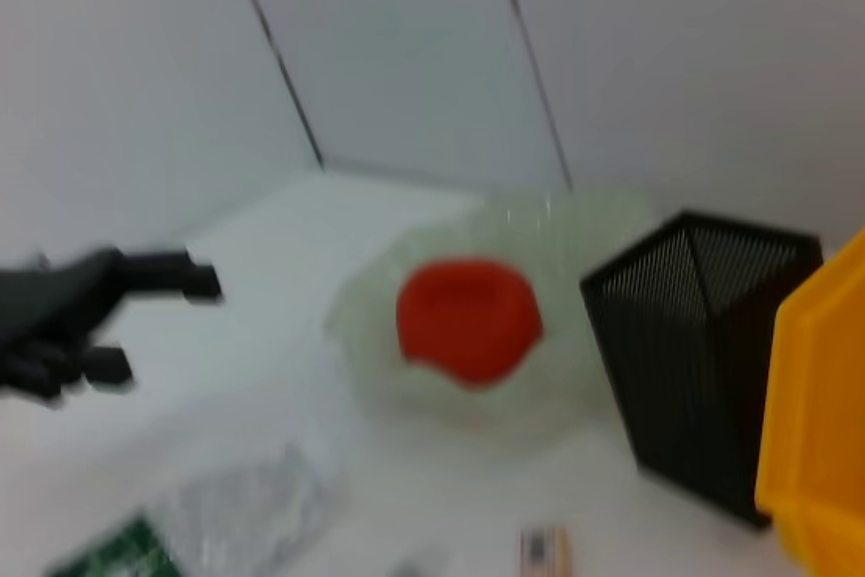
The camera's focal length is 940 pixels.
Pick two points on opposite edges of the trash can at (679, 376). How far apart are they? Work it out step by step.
Physical span ≈ 12.1 cm
Edges: (659, 474), (713, 218)
Span in the image = √((713 − 659)² + (474 − 218)²) = 262 px
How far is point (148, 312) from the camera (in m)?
0.766
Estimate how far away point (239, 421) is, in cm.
58.3
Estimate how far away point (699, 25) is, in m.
0.572
